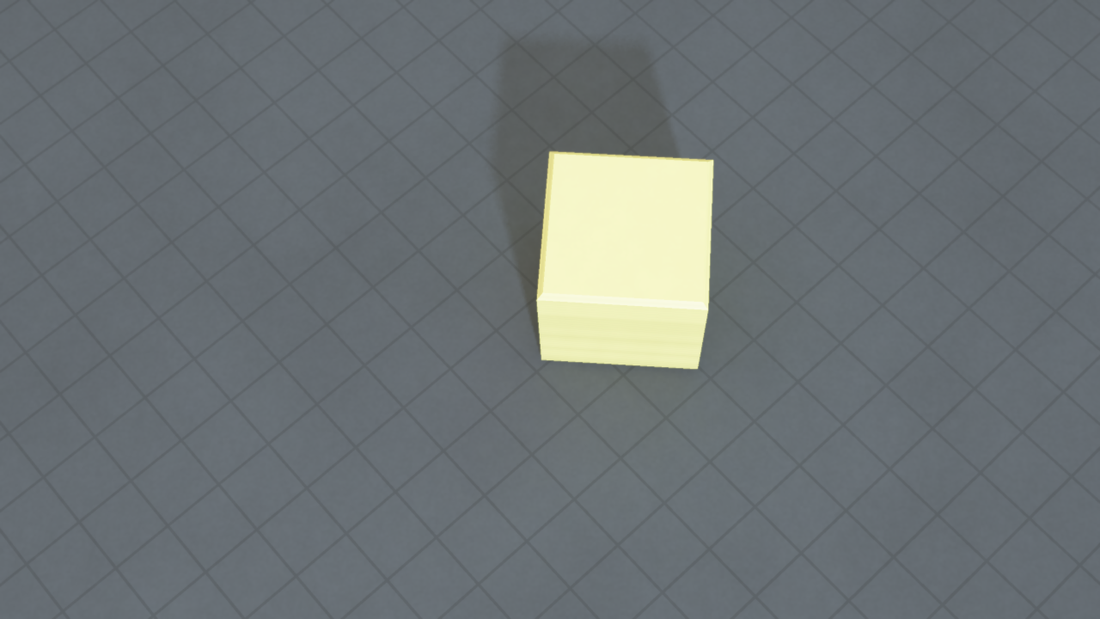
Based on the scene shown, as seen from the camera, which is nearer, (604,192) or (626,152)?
(604,192)

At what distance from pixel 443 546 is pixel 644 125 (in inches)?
3.47

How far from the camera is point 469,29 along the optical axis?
0.945 ft

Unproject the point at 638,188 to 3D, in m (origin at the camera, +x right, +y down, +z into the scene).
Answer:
(0.014, -0.020, 0.242)

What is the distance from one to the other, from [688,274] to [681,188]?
16 mm

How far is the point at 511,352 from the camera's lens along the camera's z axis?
0.260 meters

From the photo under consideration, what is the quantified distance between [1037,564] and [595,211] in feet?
0.304

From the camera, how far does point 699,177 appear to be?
24.3cm

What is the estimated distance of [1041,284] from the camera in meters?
0.263

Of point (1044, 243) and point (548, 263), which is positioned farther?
point (1044, 243)

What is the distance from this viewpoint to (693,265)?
236mm

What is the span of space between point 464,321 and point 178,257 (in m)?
0.054

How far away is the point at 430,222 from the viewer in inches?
10.67

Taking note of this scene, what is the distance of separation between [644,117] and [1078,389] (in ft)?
0.301

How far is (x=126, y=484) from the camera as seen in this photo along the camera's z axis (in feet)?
0.827

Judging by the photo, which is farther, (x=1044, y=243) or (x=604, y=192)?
(x=1044, y=243)

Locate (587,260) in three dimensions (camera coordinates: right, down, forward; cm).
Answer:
(0.6, -0.8, 23.7)

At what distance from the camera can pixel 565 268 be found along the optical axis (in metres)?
0.236

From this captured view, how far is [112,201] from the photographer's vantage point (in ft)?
0.901

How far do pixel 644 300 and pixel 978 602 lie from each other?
0.074 m

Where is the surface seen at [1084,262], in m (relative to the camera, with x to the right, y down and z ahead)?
(0.095, -0.008, 0.265)
